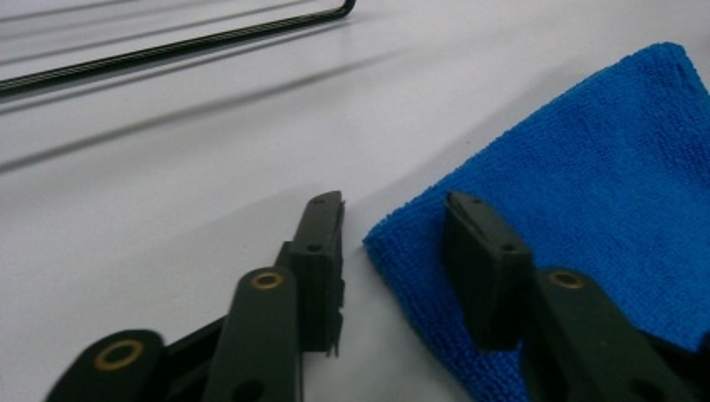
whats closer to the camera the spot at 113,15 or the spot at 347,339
The spot at 347,339
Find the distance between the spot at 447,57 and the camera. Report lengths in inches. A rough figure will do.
6 inches
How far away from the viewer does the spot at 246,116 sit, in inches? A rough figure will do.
5 inches
